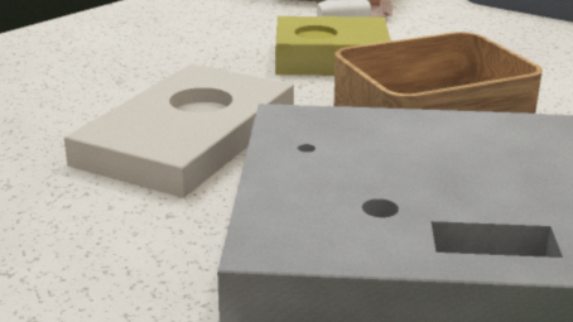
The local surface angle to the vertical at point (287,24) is 90 deg.
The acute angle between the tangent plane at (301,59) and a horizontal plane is 90 deg.
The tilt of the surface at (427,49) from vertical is 0 deg.
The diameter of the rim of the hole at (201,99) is 3 centimetres.
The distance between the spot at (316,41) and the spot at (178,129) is 12 centimetres.
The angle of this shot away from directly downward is 63 deg.
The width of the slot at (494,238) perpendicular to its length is 2 centimetres.
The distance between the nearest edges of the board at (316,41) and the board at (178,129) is 4 centimetres.
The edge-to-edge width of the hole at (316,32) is 2 centimetres.
